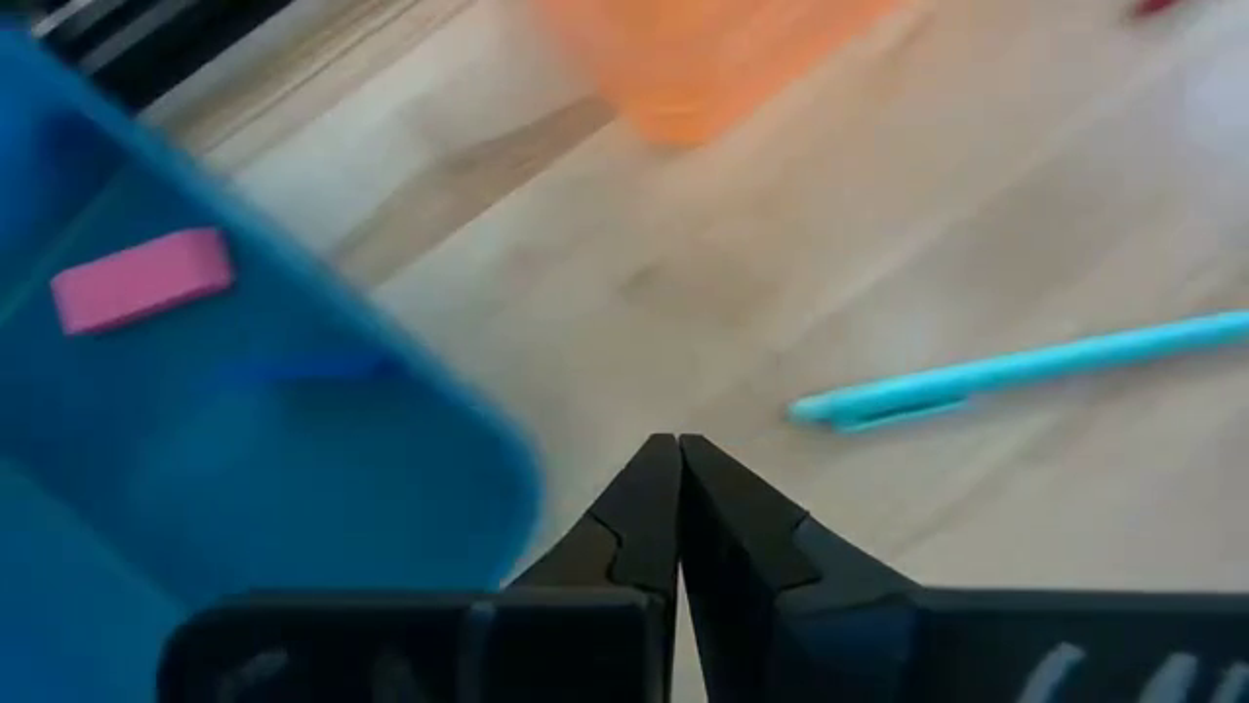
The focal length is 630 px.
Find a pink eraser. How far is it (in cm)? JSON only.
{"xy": [141, 278], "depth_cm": 18.5}
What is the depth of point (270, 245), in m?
0.190
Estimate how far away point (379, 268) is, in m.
0.186
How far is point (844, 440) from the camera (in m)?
0.179
